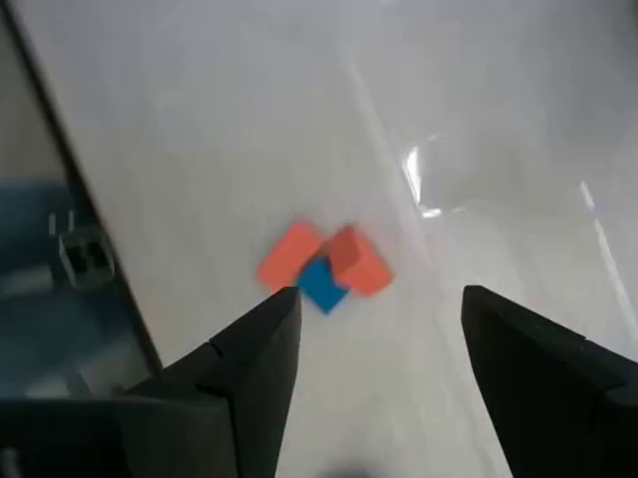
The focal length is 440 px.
**Could you work out how far sideways the hand must move to line up with the blue block near (x=324, y=266)?
[a] 3.2 cm to the right
[b] 3.2 cm to the left**
b

**In the direction the gripper is pointing, how far off is the blue block near (x=324, y=266)?
[a] 40.8 cm
[b] 22.7 cm**
b

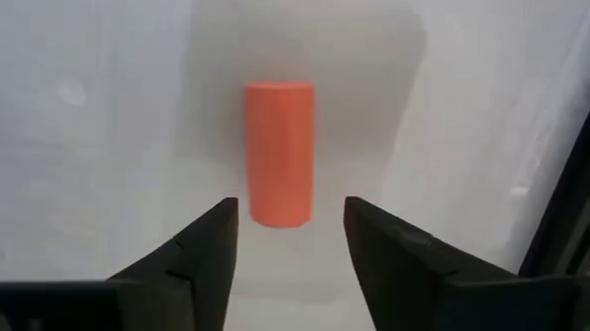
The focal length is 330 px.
**Could you work out how far sideways the hand must move to line up with the orange block near (x=278, y=153)?**
0.7 cm to the left

**In the direction the gripper is pointing, how far off is the orange block near (x=278, y=153)?
[a] 4.6 cm
[b] 2.3 cm**
b

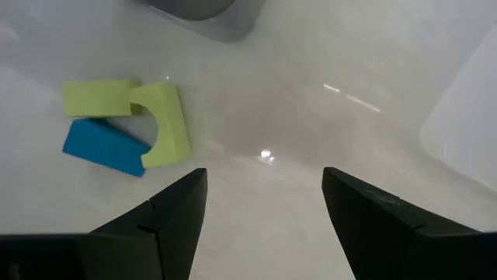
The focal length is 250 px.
**Could you work out how far sideways the hand must move to line up with the green arch block near (x=165, y=124)?
[a] 6.9 cm to the right
[b] 6.9 cm to the left**
b

**In the direction the gripper is pointing, how far off is the green arch block near (x=165, y=124)?
[a] 11.6 cm
[b] 5.3 cm
[c] 3.6 cm
[d] 7.8 cm**
d

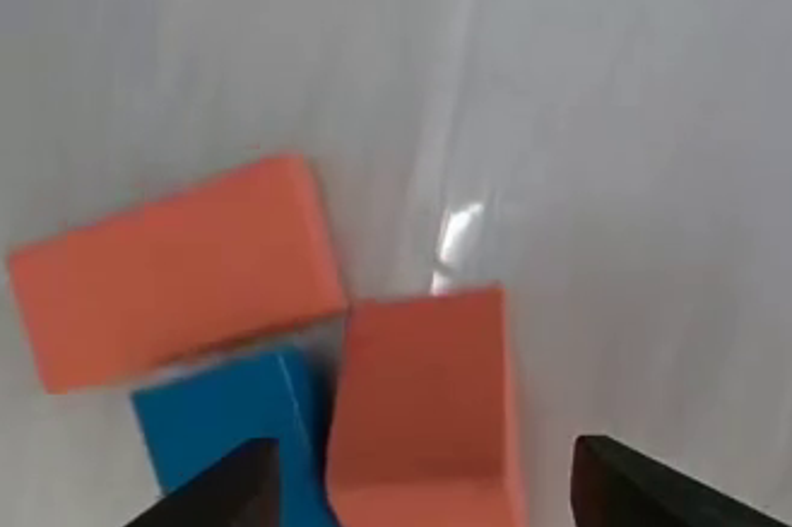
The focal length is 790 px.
**Could you work out how far sideways the hand must move to line up with the orange block near (x=429, y=472)?**
0.2 cm to the left

**In the direction the gripper is pointing, how far off is the orange block near (x=429, y=472)?**
0.7 cm

